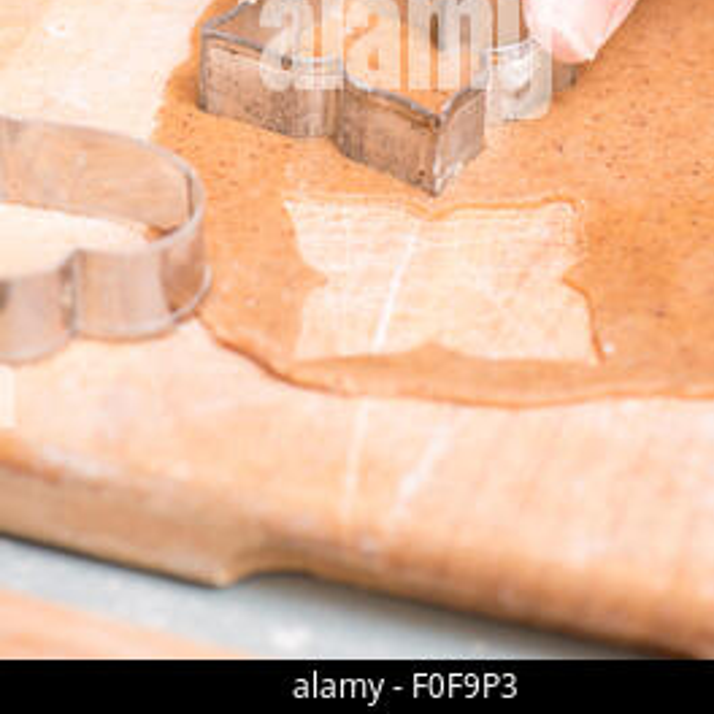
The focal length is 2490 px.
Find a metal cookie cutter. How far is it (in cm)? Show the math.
Location: (363, 104)
Edges: (201, 66), (574, 74)
Apparent size = sqrt((574 - 201)^2 + (74 - 66)^2) = 373 px
True size ≈ 5.6 cm
Depth = focal length * true size / apparent size = 2490 * 5.6 / 373 = 37.4 cm
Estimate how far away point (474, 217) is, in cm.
36.6
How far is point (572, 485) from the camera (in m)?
0.33
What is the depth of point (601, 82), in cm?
39.2
